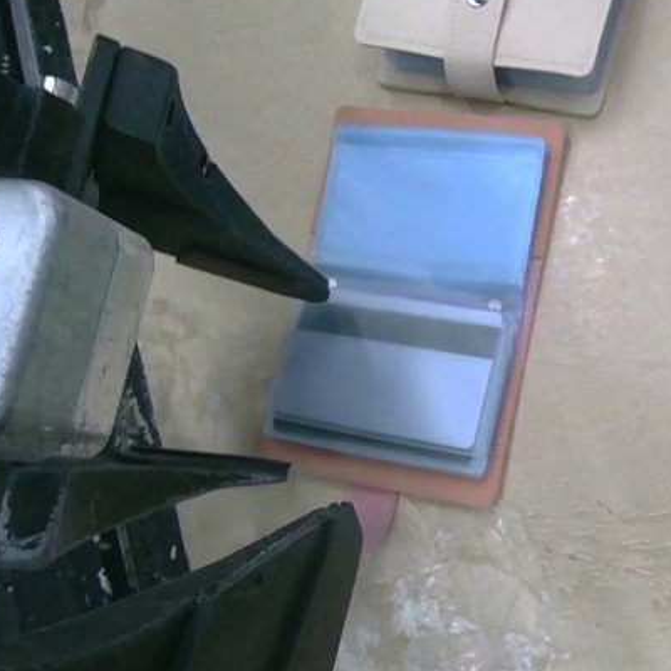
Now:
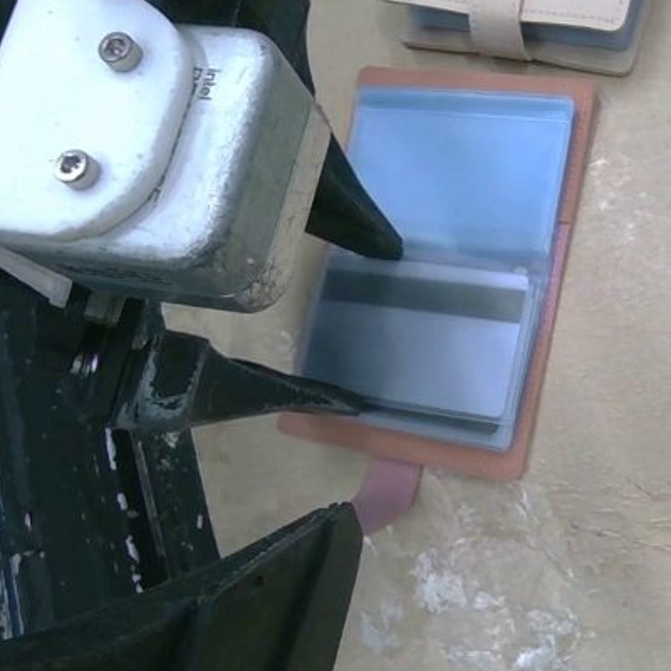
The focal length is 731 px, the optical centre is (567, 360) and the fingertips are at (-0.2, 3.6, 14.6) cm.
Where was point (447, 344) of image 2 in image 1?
[421, 377]
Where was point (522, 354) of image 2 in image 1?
[496, 385]
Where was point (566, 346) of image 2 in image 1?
[538, 375]
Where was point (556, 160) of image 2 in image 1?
[528, 197]
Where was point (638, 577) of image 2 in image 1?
[611, 599]
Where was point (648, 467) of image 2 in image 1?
[619, 491]
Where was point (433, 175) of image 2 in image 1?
[409, 211]
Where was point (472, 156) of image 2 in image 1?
[446, 194]
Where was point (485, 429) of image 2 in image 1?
[459, 459]
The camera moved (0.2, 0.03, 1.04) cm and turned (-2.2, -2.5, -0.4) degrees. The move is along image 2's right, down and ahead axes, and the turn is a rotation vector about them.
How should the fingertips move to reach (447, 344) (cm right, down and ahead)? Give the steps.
Match in image 1: (421, 377)
Lens distortion: small
Without the rotation = (421, 377) rotated by (2.2, 2.5, 0.4) degrees = (454, 348)
Parallax in x = 454 - 447 = 7 px, too small to triangulate
Estimated depth: about 27.5 cm
Right of the camera = (x - centre x) * depth / focal length = (447 - 567) * 27.5 / 731 = -4.5 cm
Down from the camera = (y - centre y) * depth / focal length = (344 - 360) * 27.5 / 731 = -0.6 cm
Offset = (right, down, depth) - fingertips = (-4.5, -0.6, 27.5) - (-0.2, 3.6, 14.6) = (-4.3, -4.2, 12.9) cm
Between the fingers? no
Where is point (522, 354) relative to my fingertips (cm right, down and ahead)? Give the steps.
Match in image 1: (496, 385)
Lens distortion: small
Without the rotation = (496, 385) rotated by (2.2, 2.5, 0.4) degrees = (528, 356)
Parallax in x = 528 - 522 = 6 px, too small to triangulate
Estimated depth: about 26.7 cm
Right of the camera = (x - centre x) * depth / focal length = (522 - 567) * 26.7 / 731 = -1.6 cm
Down from the camera = (y - centre y) * depth / focal length = (354 - 360) * 26.7 / 731 = -0.2 cm
Offset = (right, down, depth) - fingertips = (-1.6, -0.2, 26.7) - (-0.2, 3.6, 14.6) = (-1.4, -3.8, 12.1) cm
Between the fingers? no
